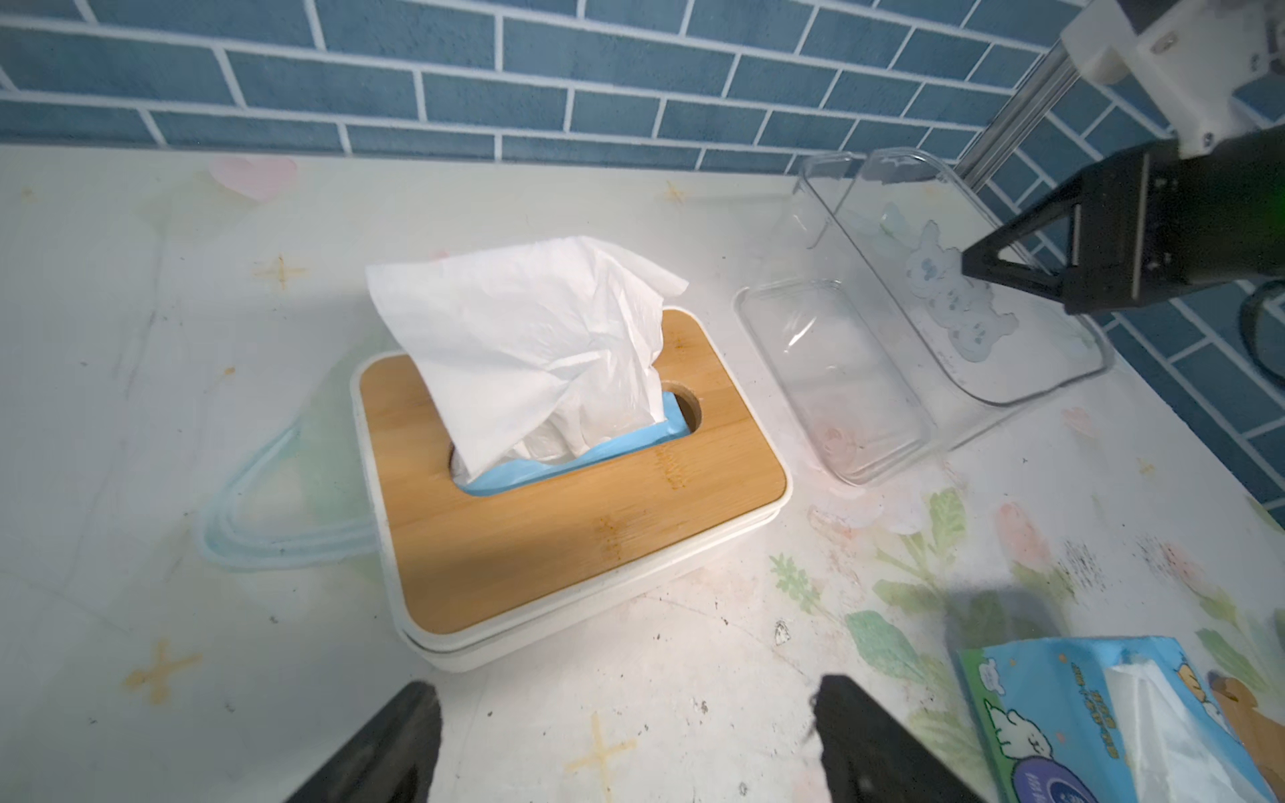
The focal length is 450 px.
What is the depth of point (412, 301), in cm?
11.9
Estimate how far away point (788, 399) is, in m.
0.336
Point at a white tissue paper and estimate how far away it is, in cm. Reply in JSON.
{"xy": [524, 327], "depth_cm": 13.6}
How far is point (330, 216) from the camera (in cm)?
31.5
